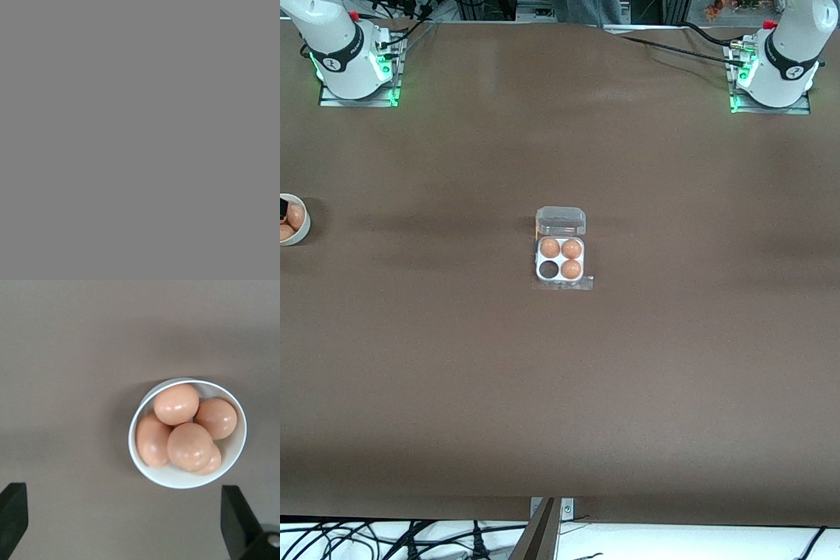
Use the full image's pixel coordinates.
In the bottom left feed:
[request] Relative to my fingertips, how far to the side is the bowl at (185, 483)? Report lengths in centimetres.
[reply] 5.1 cm to the right
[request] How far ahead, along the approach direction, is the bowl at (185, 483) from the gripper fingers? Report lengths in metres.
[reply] 0.173 m
